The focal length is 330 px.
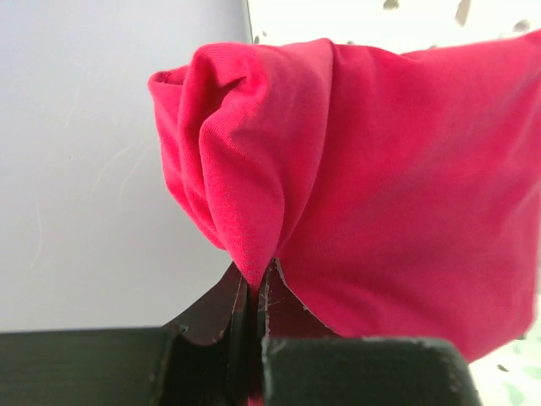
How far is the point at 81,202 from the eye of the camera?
14.12 inches

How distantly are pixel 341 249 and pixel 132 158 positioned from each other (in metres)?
0.331

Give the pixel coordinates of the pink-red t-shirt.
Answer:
[380,186]

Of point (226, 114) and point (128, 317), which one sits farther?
point (128, 317)

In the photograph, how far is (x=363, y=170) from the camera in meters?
0.151

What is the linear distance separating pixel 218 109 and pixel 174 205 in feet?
1.147

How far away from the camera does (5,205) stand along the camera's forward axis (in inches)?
12.36

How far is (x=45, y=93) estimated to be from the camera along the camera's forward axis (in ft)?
1.109

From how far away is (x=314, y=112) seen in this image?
4.94 inches

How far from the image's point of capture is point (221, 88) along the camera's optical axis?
4.19 inches

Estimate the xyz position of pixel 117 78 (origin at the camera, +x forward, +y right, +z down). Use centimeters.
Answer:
(38.7, -18.8, -15.1)

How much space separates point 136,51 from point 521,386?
21.31 inches

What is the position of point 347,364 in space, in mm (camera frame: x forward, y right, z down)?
(31, 7, 15)

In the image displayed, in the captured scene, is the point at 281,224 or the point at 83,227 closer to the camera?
the point at 281,224

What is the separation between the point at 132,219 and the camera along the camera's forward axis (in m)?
0.396

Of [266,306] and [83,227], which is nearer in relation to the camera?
[266,306]

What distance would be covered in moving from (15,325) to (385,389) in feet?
1.318

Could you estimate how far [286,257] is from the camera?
0.142 m
